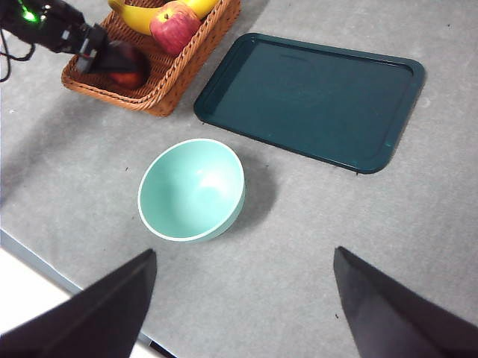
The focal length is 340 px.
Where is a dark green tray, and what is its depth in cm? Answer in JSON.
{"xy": [334, 106], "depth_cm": 41.7}
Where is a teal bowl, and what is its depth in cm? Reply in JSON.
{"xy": [191, 193], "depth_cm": 40.2}
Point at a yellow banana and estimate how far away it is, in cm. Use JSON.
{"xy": [137, 16], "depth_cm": 50.3}
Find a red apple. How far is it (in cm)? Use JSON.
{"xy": [175, 24], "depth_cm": 46.4}
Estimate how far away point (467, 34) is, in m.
0.415
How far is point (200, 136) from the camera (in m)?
0.459
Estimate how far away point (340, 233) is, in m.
0.348
